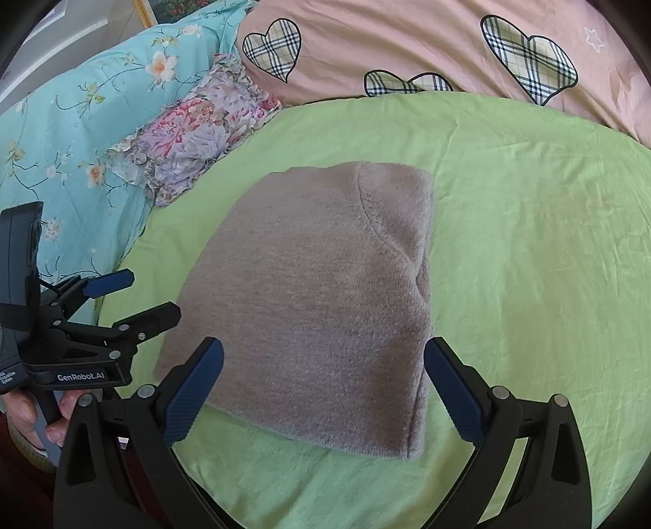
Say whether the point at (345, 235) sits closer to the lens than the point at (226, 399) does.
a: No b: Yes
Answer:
a
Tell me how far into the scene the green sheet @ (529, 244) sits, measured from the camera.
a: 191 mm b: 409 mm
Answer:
a
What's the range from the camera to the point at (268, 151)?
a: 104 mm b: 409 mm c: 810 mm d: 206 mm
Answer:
b
